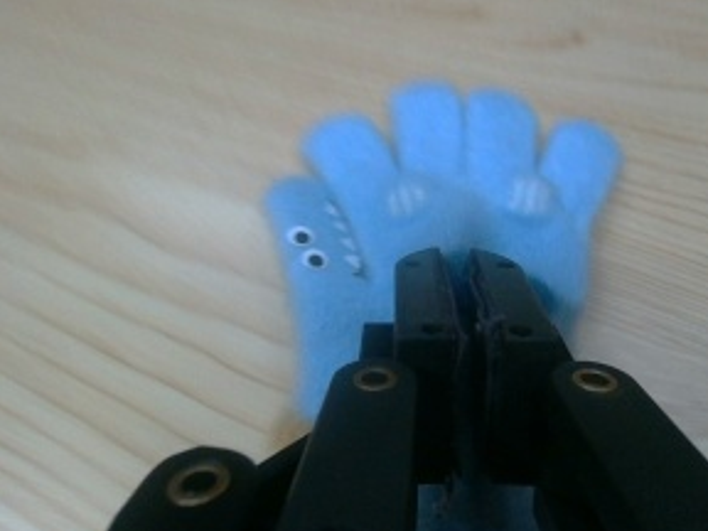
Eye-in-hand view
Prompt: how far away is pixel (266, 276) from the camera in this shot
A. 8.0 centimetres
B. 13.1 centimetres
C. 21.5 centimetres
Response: B

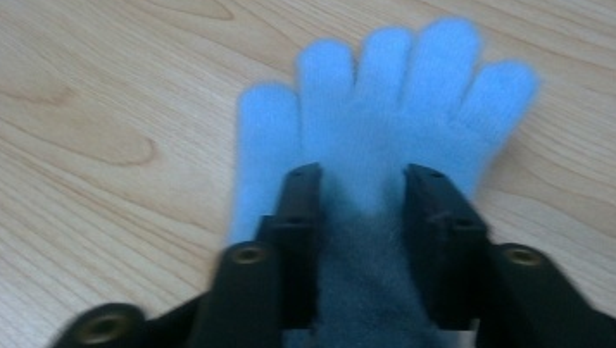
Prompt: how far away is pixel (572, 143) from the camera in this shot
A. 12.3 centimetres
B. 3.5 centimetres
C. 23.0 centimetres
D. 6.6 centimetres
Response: A

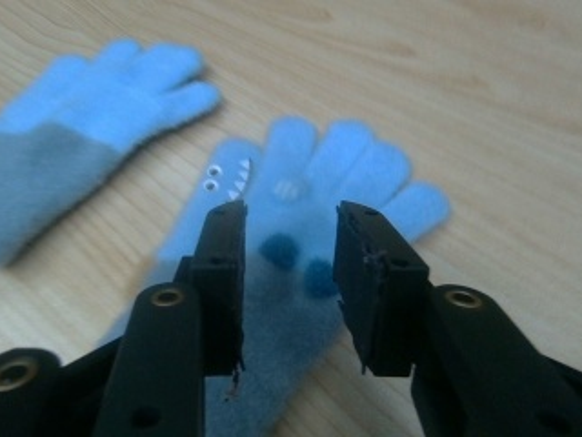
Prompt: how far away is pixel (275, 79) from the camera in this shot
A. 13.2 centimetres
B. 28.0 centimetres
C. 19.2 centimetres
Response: C

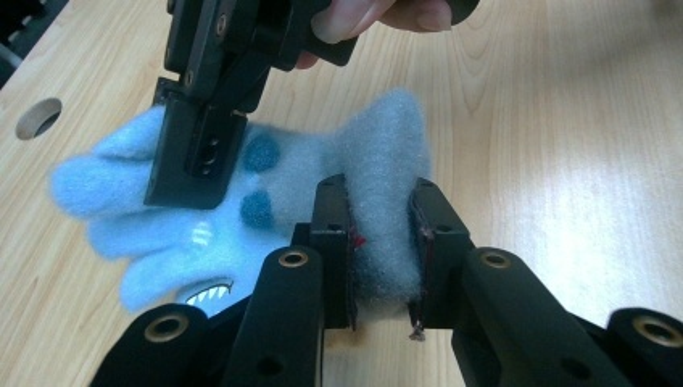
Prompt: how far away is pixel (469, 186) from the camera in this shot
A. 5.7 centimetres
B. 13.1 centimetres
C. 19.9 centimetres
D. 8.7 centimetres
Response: C

